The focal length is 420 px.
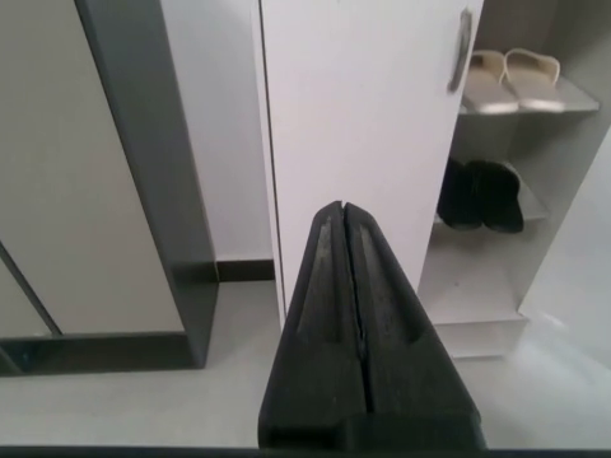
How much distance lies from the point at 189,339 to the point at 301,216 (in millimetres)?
330

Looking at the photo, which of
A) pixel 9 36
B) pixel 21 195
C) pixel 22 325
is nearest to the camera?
pixel 9 36

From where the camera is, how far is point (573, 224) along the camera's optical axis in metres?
0.583

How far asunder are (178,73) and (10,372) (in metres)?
0.626

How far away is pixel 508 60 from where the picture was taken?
58.4cm

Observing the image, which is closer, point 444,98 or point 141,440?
point 444,98

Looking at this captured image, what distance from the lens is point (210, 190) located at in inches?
31.96

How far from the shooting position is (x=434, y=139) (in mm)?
498

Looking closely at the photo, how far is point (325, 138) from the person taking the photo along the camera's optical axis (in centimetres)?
49.1

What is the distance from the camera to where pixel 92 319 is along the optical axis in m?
0.686

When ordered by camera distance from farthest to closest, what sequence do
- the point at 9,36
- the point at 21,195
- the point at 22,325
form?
1. the point at 22,325
2. the point at 21,195
3. the point at 9,36

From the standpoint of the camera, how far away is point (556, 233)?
609mm

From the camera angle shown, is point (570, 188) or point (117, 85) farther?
point (570, 188)

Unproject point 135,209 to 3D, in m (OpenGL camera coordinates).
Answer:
(-0.217, 0.025, -0.545)

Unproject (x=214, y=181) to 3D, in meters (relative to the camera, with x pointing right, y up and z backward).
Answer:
(-0.171, 0.090, -0.799)

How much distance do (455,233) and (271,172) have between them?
19.57 inches

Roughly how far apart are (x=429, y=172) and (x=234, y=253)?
50.9 cm

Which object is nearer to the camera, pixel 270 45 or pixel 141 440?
pixel 270 45

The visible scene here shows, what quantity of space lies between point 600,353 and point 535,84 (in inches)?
15.97

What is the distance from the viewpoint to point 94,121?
18.37 inches

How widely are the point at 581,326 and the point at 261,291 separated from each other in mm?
592

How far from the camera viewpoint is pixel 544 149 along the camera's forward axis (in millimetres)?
652

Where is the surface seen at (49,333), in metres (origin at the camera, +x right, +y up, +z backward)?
(-0.426, -0.174, -0.706)
